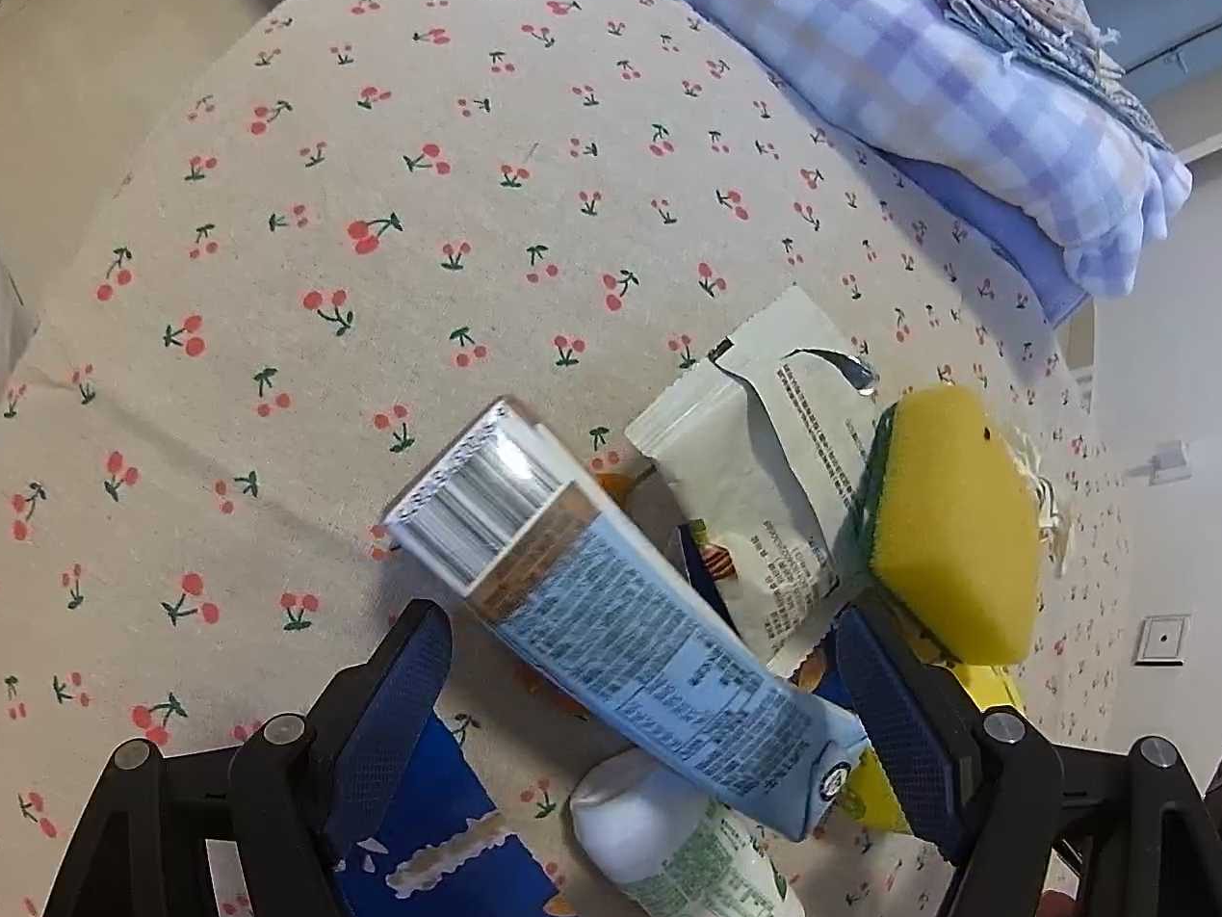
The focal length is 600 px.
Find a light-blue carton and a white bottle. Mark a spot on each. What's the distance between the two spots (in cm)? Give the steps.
Light-blue carton: at (609, 619), depth ≈ 10.5 cm
White bottle: at (695, 870), depth ≈ 14.3 cm
Difference in the image plane ≈ 9.4 cm
Depth difference = 14.3 - 10.5 = 3.8 cm
Distance = sqrt(difference in the image plane^2 + depth difference^2) = sqrt(9.4^2 + 3.8^2) = 10.1 cm
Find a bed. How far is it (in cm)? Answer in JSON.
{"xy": [300, 340], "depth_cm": 14.6}
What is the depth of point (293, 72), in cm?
16.0
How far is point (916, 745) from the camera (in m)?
0.065
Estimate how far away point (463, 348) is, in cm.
17.0
